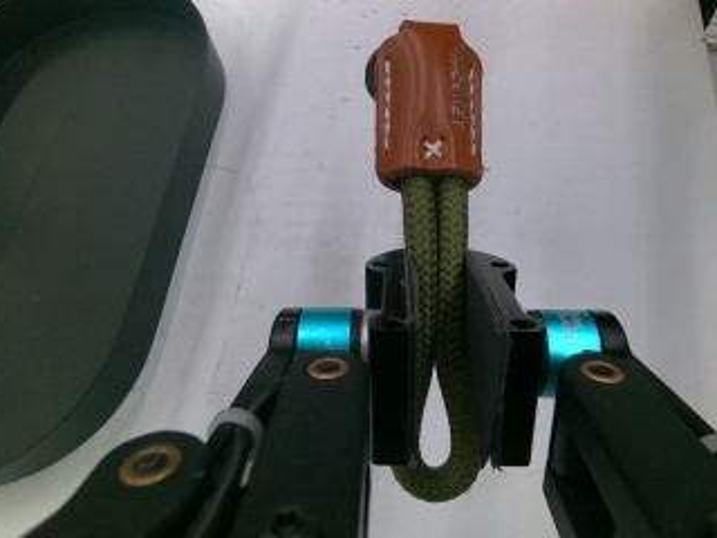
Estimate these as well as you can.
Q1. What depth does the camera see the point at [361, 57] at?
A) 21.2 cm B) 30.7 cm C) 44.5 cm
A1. B)

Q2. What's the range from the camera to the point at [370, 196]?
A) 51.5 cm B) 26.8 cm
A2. B)

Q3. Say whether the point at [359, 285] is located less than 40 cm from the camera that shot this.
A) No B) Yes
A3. B)

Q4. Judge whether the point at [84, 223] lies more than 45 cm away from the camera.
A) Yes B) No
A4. B)

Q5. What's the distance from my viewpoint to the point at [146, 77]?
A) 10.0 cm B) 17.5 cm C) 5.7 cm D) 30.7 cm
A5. D)

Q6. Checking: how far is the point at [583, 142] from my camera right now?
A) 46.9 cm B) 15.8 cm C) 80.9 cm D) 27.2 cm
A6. D)

